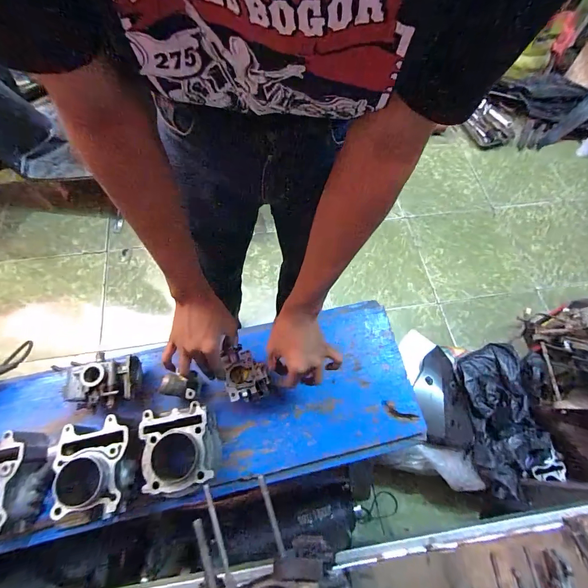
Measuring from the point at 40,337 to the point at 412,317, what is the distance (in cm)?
126.1

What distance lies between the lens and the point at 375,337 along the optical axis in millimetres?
659

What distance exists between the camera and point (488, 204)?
4.707 ft

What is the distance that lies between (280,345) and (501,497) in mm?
781

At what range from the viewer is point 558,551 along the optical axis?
48.6 centimetres

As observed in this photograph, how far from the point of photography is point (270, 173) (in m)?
0.478

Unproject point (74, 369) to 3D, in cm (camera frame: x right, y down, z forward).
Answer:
(-35.6, 12.3, 54.7)

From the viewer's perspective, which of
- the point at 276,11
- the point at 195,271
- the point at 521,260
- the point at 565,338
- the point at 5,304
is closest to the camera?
the point at 276,11

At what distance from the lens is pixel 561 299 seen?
119.2cm

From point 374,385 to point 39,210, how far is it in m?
1.430

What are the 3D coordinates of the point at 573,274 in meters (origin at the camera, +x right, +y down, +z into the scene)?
(1.049, -0.074, 1.264)

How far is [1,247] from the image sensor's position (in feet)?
4.041

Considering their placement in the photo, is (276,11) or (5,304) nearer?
(276,11)

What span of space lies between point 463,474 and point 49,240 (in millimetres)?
1557

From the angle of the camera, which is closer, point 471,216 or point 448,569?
point 448,569

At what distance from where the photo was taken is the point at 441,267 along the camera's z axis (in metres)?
1.305

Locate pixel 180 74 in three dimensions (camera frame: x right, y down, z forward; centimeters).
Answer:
(-9.0, -17.5, 26.8)

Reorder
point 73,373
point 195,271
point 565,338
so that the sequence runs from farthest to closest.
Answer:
1. point 565,338
2. point 73,373
3. point 195,271

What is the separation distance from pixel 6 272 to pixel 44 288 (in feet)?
0.496

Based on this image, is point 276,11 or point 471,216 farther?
point 471,216

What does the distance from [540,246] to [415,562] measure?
4.239 feet

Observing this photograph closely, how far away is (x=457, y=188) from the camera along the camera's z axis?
4.858ft

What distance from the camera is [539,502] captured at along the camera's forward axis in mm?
853
